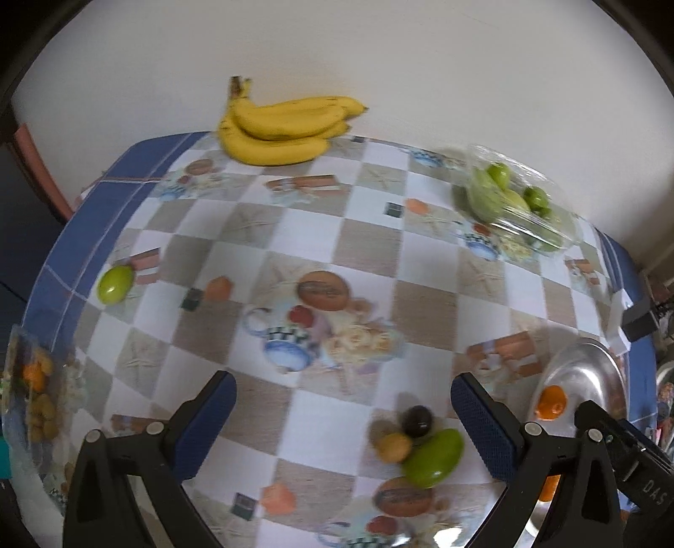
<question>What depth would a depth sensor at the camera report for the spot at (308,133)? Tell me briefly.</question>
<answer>Maybe 29.8 centimetres.</answer>
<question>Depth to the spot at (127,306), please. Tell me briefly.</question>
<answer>I'd estimate 22.6 centimetres.</answer>
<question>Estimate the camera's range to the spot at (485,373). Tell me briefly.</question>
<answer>The spot at (485,373) sits about 21.3 centimetres away.</answer>
